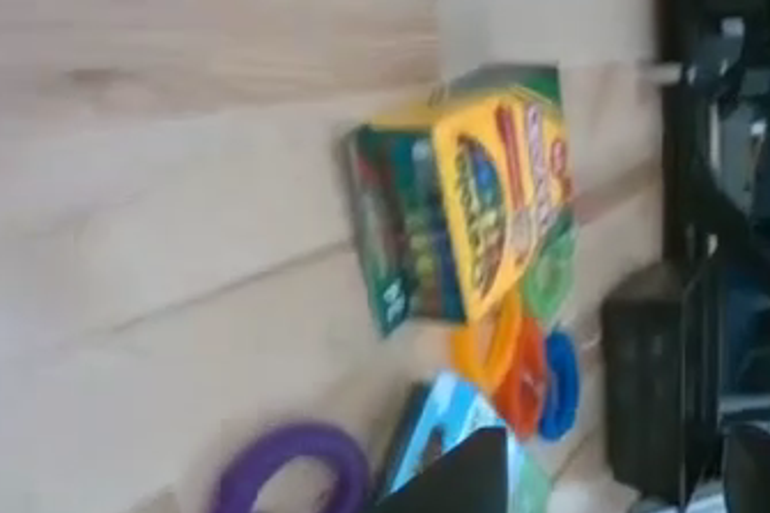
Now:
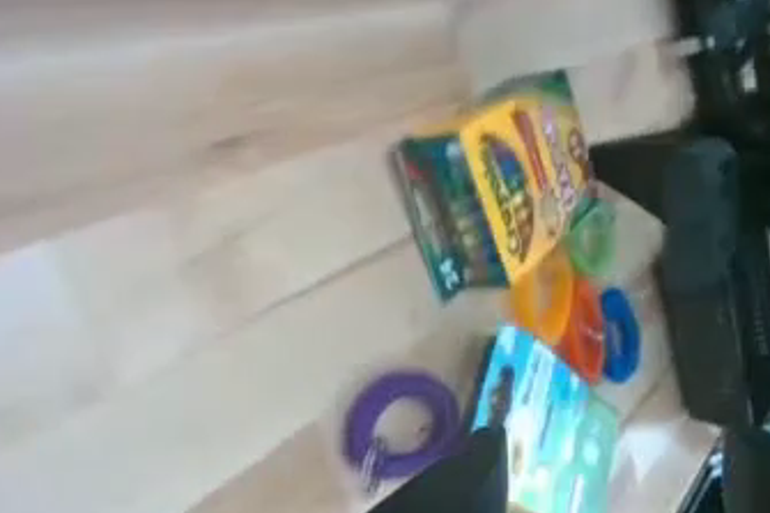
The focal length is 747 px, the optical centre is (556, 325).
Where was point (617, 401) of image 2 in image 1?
[545, 460]
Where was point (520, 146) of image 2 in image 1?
[500, 153]
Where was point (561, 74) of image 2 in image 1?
[552, 73]
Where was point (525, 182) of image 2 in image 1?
[500, 199]
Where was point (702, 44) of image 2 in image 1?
[682, 75]
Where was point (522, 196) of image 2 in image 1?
[495, 215]
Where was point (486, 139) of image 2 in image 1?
[463, 141]
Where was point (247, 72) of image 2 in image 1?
out of view
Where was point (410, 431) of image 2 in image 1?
[303, 500]
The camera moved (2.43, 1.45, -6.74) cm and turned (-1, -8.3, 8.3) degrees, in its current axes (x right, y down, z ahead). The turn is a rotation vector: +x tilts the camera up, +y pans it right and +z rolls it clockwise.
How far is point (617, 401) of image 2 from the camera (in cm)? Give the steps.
Same point in image 1: (545, 460)
Lens distortion: small
Corrected for the turn = (545, 460) rotated by (1, 8.3, -8.3) degrees = (672, 440)
Disparity in x = 672 - 617 = 55 px
Pixels from centre = 672 - 556 = 116 px
Depth = (focal length * move right - pixels from centre * move ahead) / disparity = (747 * 2.43 - 116 * (-6.74)) / 55 = (1815.21 - (-781.84)) / 55 = 2597.05 / 55 = 47.2 cm
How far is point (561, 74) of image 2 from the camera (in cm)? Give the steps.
Same point in image 1: (552, 73)
Lens distortion: small
Corrected for the turn = (552, 73) rotated by (1, 8.3, -8.3) degrees = (623, 52)
Disparity in x = 623 - 561 = 62 px
Pixels from centre = 623 - 556 = 67 px
Depth = (focal length * move right - pixels from centre * move ahead) / disparity = (747 * 2.43 - 67 * (-6.74)) / 62 = (1815.21 - (-451.58)) / 62 = 2266.79 / 62 = 36.6 cm
